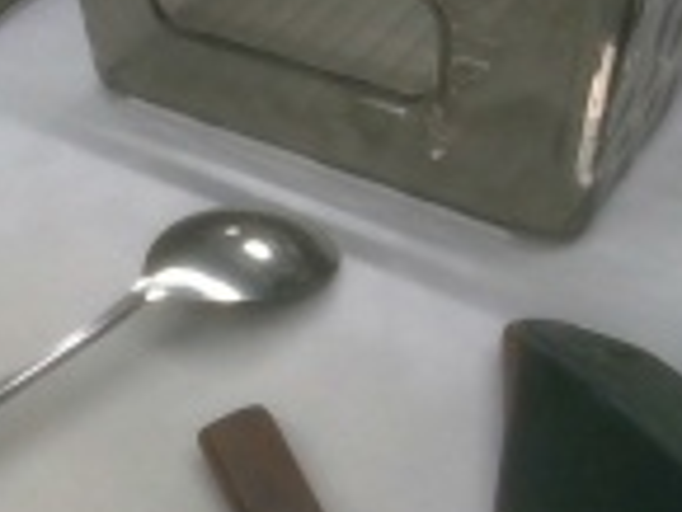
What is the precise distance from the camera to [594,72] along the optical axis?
22.2 cm

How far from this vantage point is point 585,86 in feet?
0.736

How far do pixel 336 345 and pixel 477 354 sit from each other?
31 millimetres

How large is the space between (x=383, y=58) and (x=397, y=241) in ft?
0.145

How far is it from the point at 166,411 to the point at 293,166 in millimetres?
85

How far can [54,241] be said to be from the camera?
0.264 meters

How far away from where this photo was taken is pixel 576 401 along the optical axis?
92 millimetres

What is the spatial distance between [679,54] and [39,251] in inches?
6.50

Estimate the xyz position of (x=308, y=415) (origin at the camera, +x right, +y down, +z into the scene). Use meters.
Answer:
(-0.008, 0.035, 0.223)

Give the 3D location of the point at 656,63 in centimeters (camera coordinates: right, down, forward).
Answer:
(6.8, -4.3, 25.1)

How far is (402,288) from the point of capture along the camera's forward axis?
0.249 metres

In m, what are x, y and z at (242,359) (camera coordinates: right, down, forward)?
(-0.023, 0.024, 0.234)

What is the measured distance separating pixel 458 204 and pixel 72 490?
0.383 ft

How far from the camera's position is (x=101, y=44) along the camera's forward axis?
297 millimetres

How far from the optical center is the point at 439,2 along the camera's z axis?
224mm

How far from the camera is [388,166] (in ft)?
0.874

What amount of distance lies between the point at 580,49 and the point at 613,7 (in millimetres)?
10

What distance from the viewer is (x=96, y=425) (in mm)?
221
